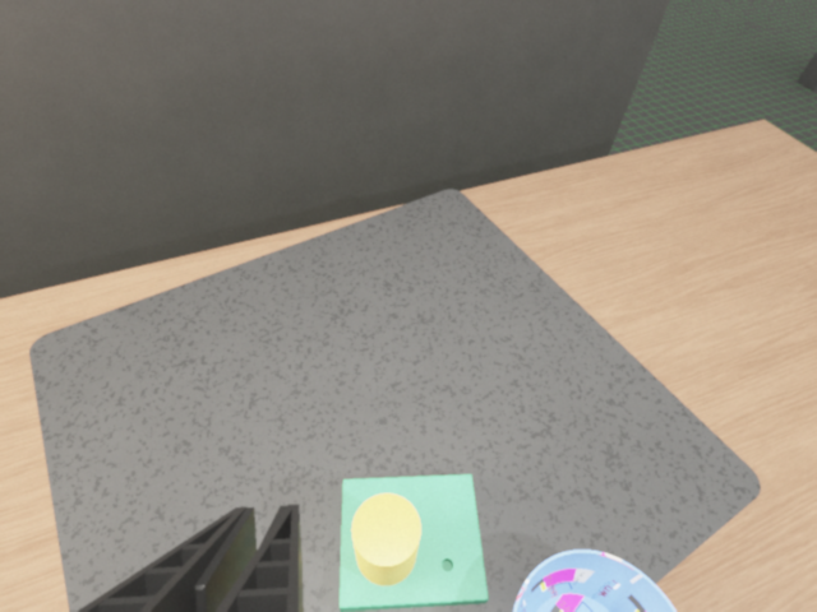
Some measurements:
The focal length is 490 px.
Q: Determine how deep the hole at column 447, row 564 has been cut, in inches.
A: 0.2 inches.
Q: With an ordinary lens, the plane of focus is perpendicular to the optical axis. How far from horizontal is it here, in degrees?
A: 40°.
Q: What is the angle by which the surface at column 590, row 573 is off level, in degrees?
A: 66°.
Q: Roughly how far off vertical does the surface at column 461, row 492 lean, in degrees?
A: 90°.
